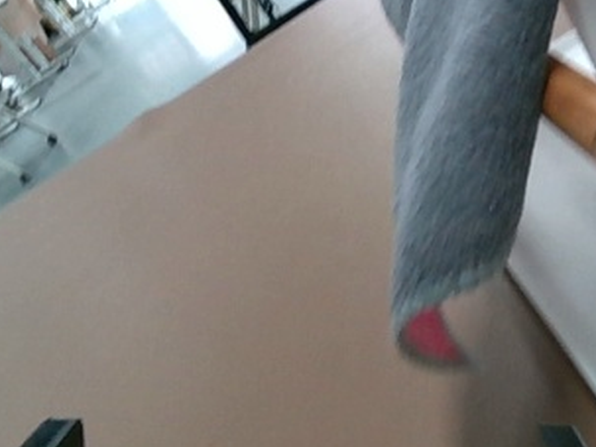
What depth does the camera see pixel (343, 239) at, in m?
0.383 m
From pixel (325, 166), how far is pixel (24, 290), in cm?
27.0 cm
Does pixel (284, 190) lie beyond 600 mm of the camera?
nope
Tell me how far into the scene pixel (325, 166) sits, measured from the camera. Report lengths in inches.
18.0 in
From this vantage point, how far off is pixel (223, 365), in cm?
36.2 cm
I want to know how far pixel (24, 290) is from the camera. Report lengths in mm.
591 mm
